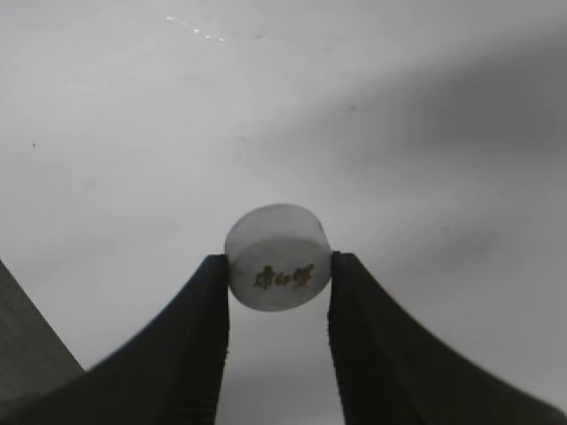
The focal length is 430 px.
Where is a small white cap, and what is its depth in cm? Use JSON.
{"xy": [279, 257], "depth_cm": 10.7}
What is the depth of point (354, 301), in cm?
9.1
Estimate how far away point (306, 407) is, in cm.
25.7
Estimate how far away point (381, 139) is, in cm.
18.9
